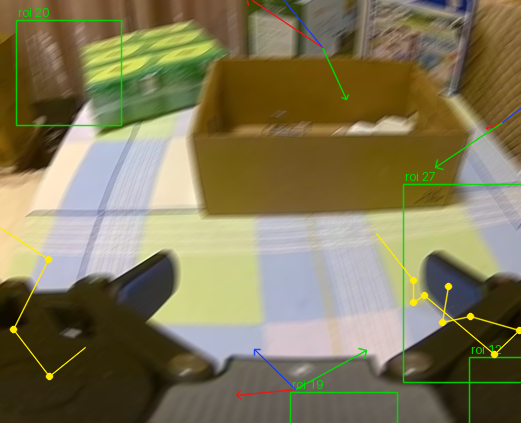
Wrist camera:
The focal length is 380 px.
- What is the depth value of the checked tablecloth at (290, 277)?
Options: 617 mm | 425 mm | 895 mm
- 425 mm
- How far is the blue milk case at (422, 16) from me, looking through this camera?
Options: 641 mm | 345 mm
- 641 mm
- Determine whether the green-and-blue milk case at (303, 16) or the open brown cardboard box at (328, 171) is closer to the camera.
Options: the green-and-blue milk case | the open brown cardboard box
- the open brown cardboard box
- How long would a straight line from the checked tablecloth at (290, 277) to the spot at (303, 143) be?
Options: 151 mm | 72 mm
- 151 mm
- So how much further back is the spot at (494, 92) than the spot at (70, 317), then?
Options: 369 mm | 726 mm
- 726 mm
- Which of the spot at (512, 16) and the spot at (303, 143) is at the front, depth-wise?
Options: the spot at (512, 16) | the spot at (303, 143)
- the spot at (303, 143)
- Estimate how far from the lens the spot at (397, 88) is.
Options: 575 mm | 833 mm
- 575 mm
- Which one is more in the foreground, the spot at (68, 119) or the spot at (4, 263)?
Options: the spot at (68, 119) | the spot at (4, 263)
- the spot at (4, 263)
